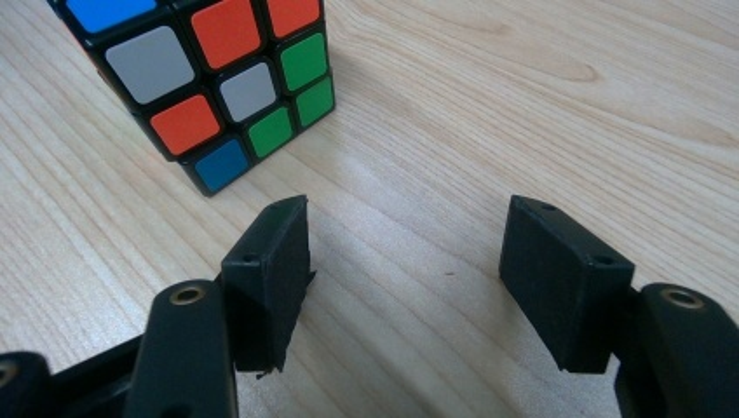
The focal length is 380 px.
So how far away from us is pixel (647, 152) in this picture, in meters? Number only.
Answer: 0.13
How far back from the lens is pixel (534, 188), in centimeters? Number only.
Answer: 12
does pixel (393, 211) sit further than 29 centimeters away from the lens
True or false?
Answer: false
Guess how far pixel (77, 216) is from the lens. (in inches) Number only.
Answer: 5
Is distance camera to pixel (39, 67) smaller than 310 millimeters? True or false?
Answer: true
